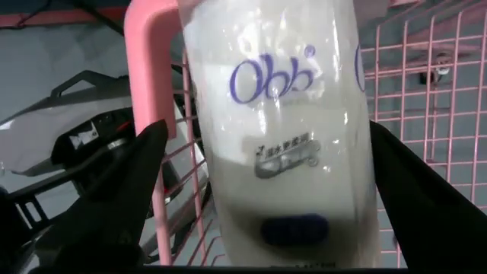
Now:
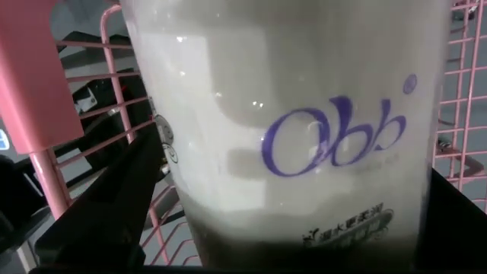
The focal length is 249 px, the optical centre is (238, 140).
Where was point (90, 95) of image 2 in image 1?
[92, 129]
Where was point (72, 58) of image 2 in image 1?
[81, 94]
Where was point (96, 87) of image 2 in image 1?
[99, 122]
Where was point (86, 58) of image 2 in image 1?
[95, 95]
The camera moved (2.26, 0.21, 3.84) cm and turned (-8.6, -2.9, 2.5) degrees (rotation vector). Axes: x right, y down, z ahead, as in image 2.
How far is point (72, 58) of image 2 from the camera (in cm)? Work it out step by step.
Same point in image 1: (81, 94)
Lens distortion: small
Without the rotation = (81, 94) rotated by (8.6, 2.9, -2.5) degrees = (90, 63)
Parallax in x = 90 - 72 = 18 px
Pixels from centre = 90 - 238 = -148 px
Depth = (focal length * move right - pixels from centre * move ahead) / parallax = (249 * 2.26 - (-148) * 3.84) / 18 = (562.74 - (-568.32)) / 18 = 1131.06 / 18 = 62.8 cm
